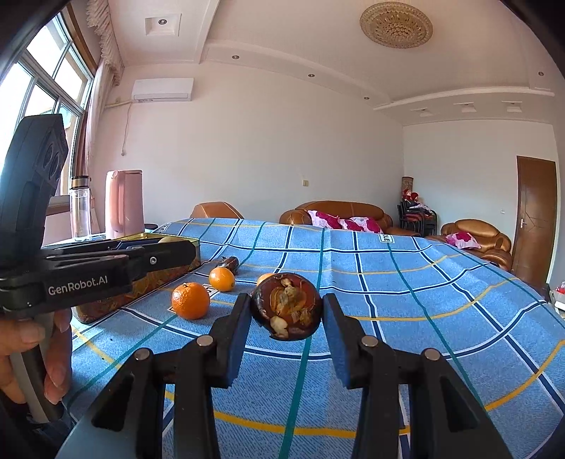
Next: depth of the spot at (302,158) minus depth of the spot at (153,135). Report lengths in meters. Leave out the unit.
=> 0.94
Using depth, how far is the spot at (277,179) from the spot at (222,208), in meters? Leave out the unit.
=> 1.48
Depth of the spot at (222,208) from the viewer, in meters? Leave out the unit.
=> 1.60
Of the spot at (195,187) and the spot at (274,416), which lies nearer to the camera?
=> spot at (274,416)
